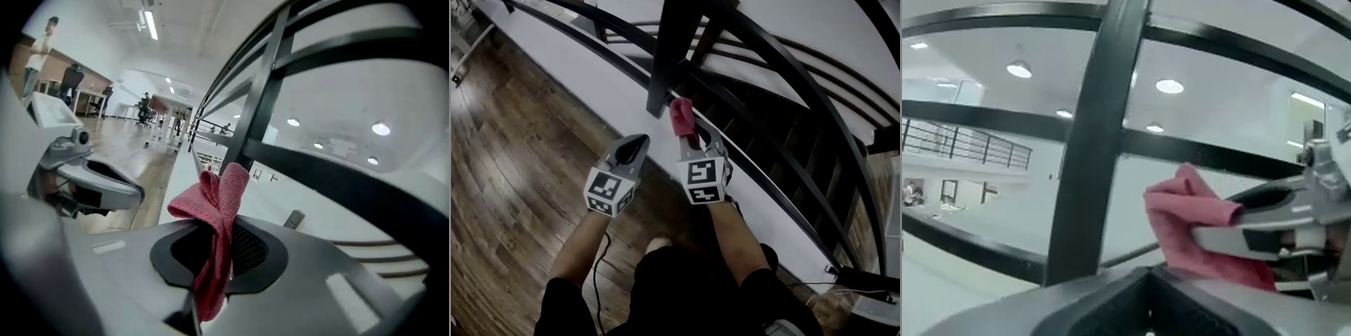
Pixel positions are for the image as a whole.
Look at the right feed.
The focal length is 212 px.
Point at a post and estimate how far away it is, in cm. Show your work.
Position in the image: (1103, 91)
Edge pixels: (1080, 93), (1126, 103)
Span in pixels = sqrt((1126 - 1080)^2 + (103 - 93)^2) = 47 px
Physical span: about 5.6 cm
Distance = focal length * physical span / span in pixels = 212 * 5.6 / 47 = 25.3 cm
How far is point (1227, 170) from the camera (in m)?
0.256
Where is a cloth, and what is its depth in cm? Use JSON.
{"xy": [1190, 225], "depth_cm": 17.8}
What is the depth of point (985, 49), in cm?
355.7
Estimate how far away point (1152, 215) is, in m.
0.193
